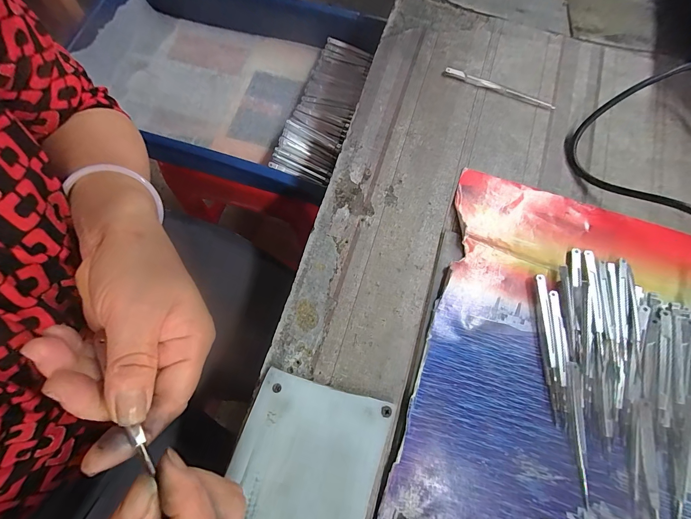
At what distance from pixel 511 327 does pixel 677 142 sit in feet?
0.831

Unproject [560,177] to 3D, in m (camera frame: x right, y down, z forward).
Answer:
(0.193, -0.074, 0.287)

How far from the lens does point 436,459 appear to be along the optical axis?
221 millimetres

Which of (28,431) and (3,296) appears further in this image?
(28,431)

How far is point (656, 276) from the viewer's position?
268 millimetres

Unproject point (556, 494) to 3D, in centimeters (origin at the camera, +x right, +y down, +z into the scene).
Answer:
(14.4, 16.0, 21.9)

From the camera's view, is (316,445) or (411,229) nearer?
(316,445)

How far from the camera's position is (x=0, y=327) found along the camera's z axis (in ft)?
0.624

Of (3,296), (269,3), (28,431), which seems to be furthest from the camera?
(269,3)

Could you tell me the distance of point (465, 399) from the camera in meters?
0.233

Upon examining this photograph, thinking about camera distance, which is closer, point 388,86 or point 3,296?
point 3,296

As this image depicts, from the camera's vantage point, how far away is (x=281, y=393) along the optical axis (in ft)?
0.727

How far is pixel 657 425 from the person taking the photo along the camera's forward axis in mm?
221

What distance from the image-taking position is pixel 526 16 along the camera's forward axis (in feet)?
1.102

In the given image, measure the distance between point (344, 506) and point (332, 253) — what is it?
172mm

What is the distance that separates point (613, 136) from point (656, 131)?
0.044 meters

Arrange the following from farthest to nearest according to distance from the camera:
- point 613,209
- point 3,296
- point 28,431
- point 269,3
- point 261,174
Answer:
point 269,3
point 261,174
point 613,209
point 28,431
point 3,296

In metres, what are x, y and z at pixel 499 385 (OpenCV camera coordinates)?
(0.114, 0.093, 0.237)

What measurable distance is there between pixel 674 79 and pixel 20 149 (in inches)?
21.92

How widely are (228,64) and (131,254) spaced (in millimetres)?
441

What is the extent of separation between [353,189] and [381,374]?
151mm

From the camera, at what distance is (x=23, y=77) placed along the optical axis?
0.725 ft

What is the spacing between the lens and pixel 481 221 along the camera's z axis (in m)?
0.271
